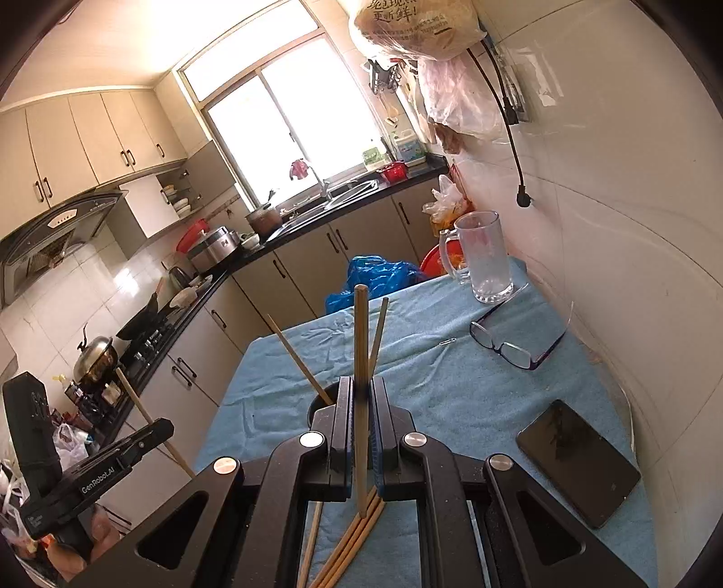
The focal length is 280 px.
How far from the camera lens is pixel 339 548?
0.234 metres

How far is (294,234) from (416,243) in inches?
26.64

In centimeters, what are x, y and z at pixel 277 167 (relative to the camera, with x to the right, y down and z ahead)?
(-60.0, -109.7, 183.1)

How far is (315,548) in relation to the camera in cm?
24.6

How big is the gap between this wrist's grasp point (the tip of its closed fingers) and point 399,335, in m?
0.390

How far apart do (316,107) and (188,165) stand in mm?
1100

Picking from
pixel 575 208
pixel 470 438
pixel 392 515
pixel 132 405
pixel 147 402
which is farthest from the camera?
pixel 147 402

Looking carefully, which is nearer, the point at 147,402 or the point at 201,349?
the point at 147,402

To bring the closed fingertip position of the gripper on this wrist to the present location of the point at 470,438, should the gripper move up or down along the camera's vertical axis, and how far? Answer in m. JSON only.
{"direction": "down", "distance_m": 0.118}

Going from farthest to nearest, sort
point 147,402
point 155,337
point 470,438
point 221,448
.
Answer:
point 155,337
point 147,402
point 221,448
point 470,438

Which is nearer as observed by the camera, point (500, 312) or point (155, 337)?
point (500, 312)

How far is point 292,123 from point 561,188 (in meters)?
1.896

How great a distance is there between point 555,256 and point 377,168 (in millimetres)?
1533

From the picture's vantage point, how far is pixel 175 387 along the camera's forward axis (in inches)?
39.71

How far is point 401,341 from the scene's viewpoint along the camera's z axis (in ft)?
1.619

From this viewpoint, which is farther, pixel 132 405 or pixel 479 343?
pixel 132 405

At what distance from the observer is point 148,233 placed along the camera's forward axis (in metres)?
1.297

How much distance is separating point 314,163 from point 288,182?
256 mm

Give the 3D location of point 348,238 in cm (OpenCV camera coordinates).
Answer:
(-4.7, -40.4, 148.2)

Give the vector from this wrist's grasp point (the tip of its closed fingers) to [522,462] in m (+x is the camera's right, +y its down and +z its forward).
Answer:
(0.184, 0.131, 0.106)

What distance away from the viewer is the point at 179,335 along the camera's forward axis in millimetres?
1132

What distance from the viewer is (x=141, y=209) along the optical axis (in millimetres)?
1250

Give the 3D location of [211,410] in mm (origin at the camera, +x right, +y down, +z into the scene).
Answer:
(-709, 480, 1165)

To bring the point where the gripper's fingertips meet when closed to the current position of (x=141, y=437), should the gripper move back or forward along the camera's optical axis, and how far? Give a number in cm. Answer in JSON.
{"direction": "forward", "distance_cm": 2.9}

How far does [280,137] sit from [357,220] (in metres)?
1.018

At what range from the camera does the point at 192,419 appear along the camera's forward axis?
1.033m

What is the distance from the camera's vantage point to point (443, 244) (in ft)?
1.529
